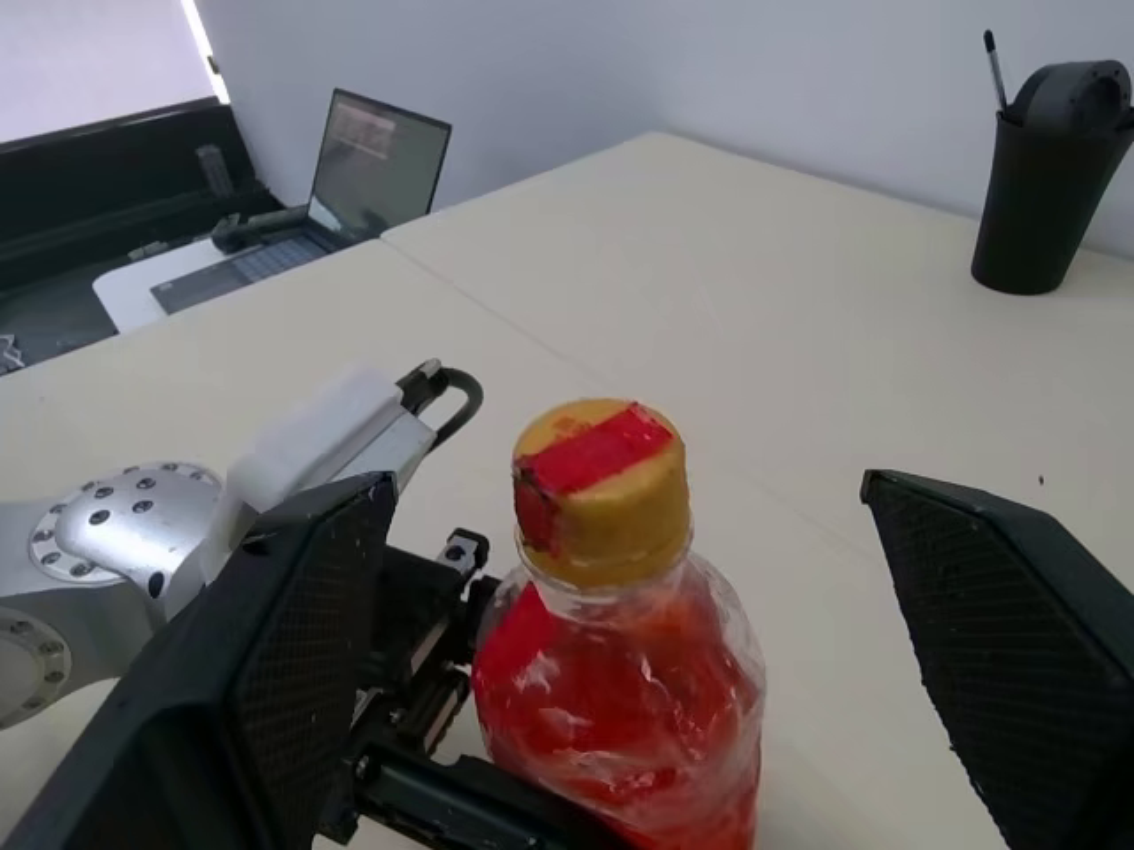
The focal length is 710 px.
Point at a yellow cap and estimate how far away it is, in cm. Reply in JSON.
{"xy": [599, 486], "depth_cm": 10.5}
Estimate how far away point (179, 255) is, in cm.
96.6
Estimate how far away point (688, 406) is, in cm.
43.7
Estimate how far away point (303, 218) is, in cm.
98.0
